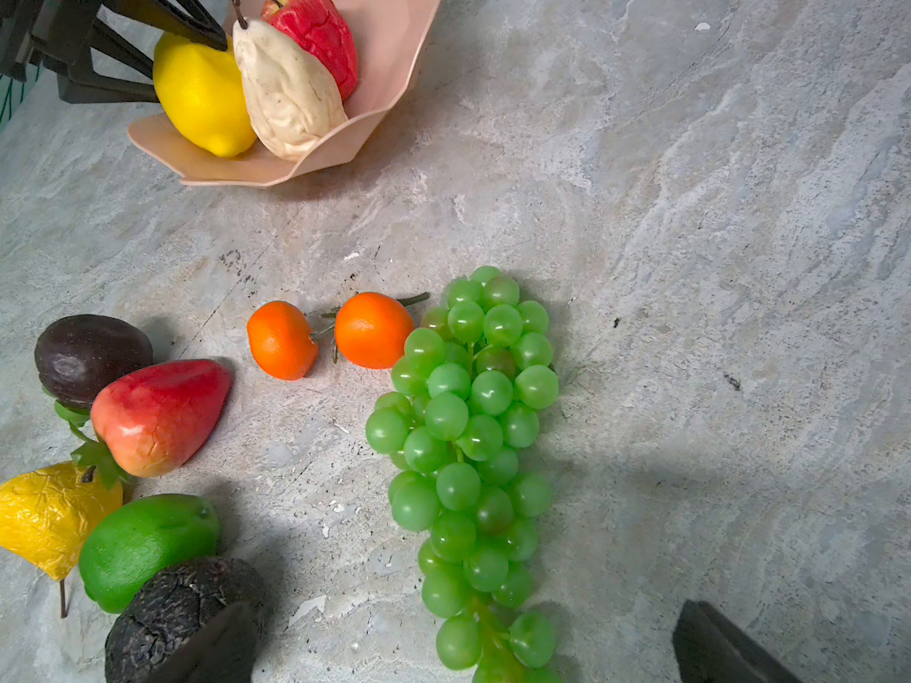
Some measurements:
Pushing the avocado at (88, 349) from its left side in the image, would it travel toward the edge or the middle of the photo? the middle
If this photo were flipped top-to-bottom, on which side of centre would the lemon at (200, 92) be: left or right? left
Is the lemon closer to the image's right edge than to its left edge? no
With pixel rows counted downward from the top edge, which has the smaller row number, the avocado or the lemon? the lemon
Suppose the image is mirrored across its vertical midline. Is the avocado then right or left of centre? right
